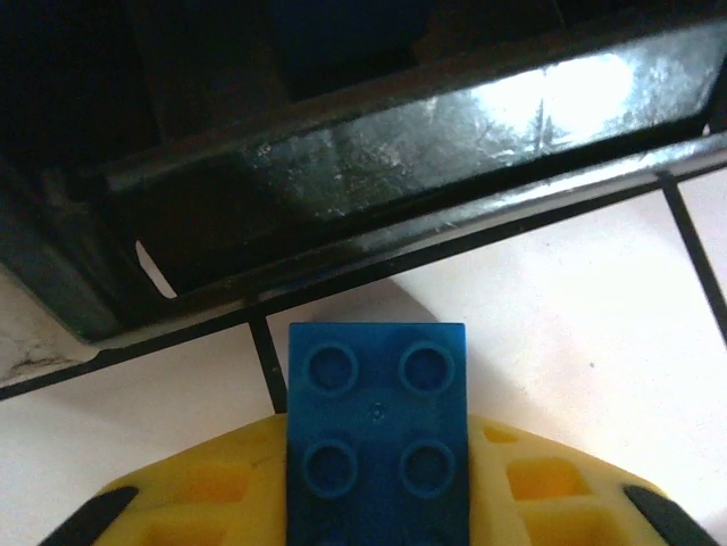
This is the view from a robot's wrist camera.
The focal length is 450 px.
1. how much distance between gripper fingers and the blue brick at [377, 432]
~2.1 cm
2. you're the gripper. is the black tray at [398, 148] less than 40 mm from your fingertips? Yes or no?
no
